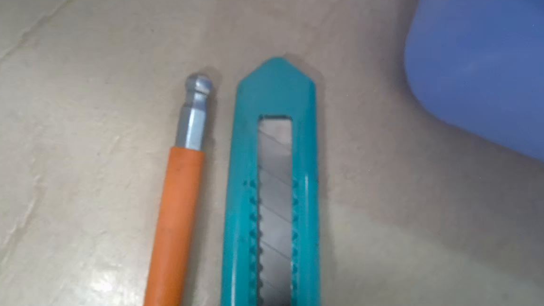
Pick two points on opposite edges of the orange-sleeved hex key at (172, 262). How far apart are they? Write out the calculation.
Real size ≈ 1.0 cm
Edge pixels: (151, 259), (187, 265)
Size in pixels = √((187 - 151)² + (265 - 259)²) = 36 px
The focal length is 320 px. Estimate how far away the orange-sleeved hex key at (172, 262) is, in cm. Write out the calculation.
Distance from the camera = focal length · real size / size in pixels = 320 · 1.0 / 36 = 8.9 cm
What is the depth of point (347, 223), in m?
0.101
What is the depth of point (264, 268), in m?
0.089
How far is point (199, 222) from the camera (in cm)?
10.1
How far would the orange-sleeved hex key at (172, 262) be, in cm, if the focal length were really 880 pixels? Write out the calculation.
Distance from the camera = focal length · real size / size in pixels = 880 · 1.0 / 36 = 24.4 cm
